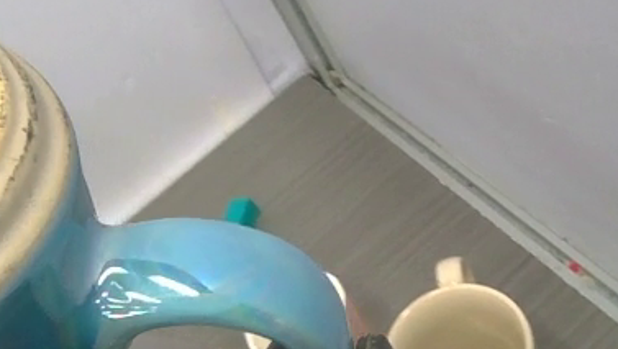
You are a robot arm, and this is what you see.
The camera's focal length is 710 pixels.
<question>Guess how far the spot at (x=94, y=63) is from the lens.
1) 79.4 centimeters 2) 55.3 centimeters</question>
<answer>1</answer>
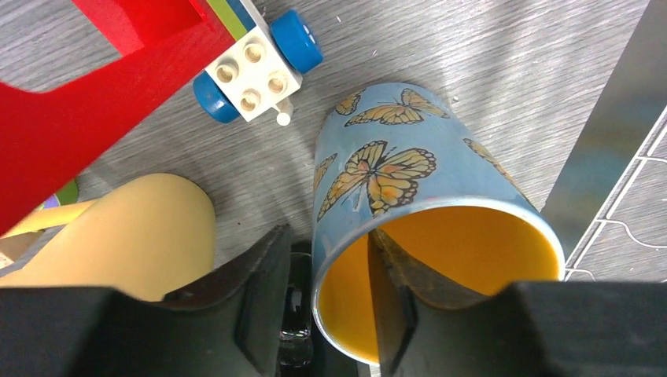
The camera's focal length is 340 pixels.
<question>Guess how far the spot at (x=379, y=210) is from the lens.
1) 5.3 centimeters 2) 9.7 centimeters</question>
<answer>2</answer>
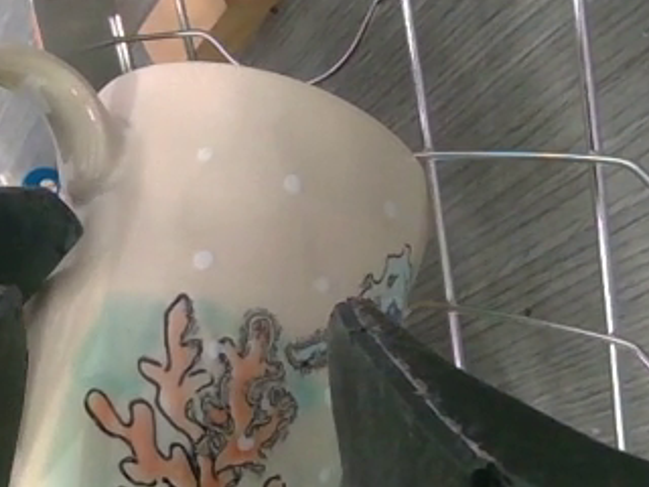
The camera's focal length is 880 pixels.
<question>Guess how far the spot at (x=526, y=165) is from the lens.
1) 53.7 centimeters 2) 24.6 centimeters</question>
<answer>2</answer>
